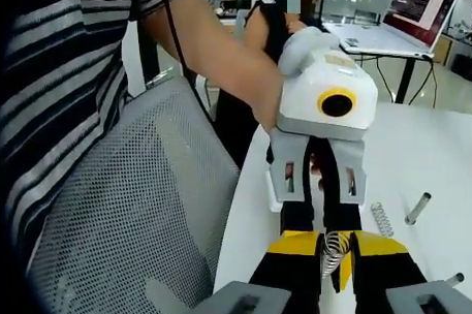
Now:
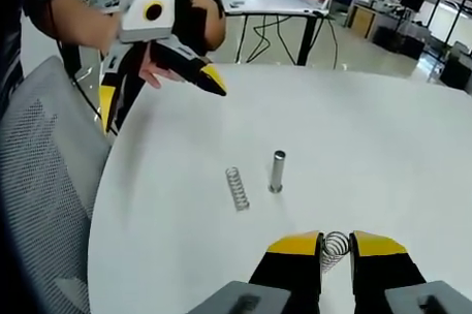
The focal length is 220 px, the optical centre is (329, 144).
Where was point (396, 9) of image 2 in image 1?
[471, 36]
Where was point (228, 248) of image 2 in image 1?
hidden
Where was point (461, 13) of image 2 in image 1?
out of view
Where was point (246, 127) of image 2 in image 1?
[378, 165]
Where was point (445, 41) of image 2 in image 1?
out of view
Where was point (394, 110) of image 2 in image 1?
out of view
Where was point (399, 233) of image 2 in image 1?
out of view
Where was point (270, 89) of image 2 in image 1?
[388, 128]
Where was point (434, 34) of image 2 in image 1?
out of view
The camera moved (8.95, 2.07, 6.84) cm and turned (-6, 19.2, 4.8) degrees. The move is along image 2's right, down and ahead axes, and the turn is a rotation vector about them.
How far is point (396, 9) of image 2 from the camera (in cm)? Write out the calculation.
Same point in image 1: (471, 36)
Lens distortion: too large to triangulate
Depth by eye ≈ 419.2 cm
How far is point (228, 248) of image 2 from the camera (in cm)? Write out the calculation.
Same point in image 1: hidden, so can't triangulate
Depth by eye ≈ 18.2 cm
